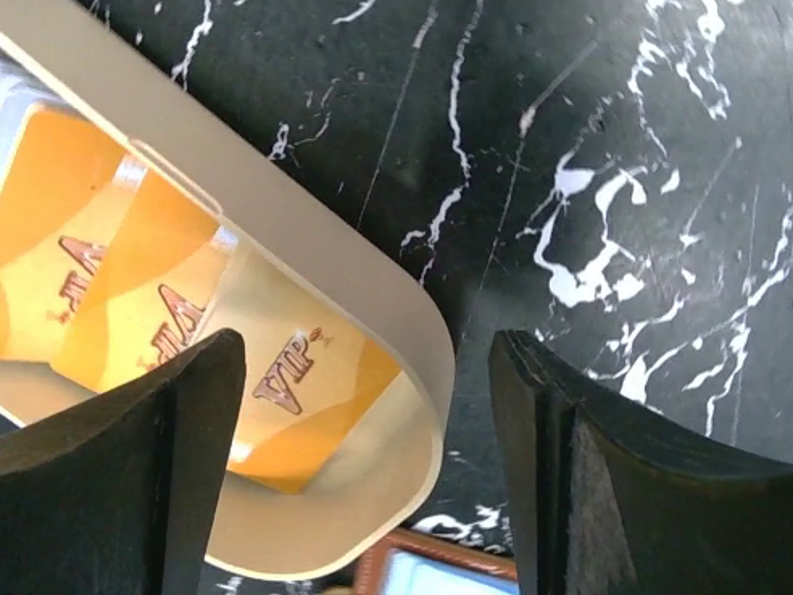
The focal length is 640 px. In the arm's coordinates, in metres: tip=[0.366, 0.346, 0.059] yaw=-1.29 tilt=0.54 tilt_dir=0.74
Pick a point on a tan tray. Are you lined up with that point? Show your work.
Tan tray: pixel (268, 536)
Where the gripper would land: (388, 302)
Gap right in the image ≈ -0.035 m
Gap up in the image ≈ -0.078 m
Image right, in the arm's axes = (cos(yaw), sin(yaw)) = (cos(-1.29), sin(-1.29)) = (0.277, -0.961)
Image up, in the arm's axes = (-sin(yaw), cos(yaw)) = (0.961, 0.277)
Move = gap right × image right + gap up × image up = -0.035 × (0.277, -0.961) + (-0.078) × (0.961, 0.277) = (-0.085, 0.012) m
Target = tip + move = (0.366, 0.346) + (-0.085, 0.012) = (0.281, 0.358) m
Length of the move = √((-0.085)² + 0.012²) = 0.086 m
Lined up (within 0.02 m)? 0.086 ≥ 0.02, so no
